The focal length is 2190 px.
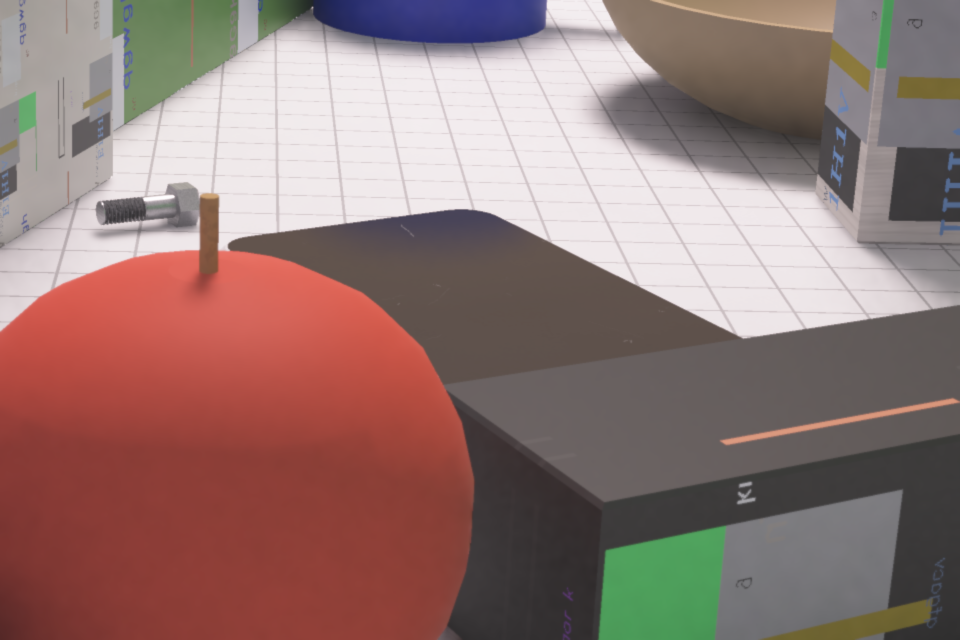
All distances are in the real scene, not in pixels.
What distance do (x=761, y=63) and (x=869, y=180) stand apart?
0.074 m

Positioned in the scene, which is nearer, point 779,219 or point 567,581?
point 567,581

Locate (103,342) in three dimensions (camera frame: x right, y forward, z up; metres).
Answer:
(-0.047, 0.271, -0.003)

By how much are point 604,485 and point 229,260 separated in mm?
59

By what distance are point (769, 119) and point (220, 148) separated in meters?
0.156

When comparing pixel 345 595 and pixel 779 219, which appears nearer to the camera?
pixel 345 595

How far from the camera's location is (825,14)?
2.357 feet

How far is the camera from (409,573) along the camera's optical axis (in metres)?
0.275

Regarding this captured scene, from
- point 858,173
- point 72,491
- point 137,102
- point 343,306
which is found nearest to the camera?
point 72,491

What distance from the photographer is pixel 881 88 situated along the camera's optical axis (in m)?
0.527

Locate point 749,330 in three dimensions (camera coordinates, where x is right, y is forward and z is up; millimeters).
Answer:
(59, 476, -2)

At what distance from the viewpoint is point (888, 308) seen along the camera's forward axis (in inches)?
19.50

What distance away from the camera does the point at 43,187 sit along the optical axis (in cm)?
51.9

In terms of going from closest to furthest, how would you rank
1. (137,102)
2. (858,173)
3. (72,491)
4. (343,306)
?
(72,491), (343,306), (858,173), (137,102)

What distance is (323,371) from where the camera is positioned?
0.892 feet

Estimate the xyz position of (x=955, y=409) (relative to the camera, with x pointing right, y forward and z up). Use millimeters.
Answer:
(72, 333, -14)

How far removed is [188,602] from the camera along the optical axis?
0.857 ft

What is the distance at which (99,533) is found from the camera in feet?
0.858

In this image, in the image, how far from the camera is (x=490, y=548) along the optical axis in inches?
12.68

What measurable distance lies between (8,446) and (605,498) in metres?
0.080

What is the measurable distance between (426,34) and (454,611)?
1.376ft

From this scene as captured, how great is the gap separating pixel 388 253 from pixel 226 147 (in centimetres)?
12.2

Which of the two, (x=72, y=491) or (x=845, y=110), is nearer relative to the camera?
(x=72, y=491)
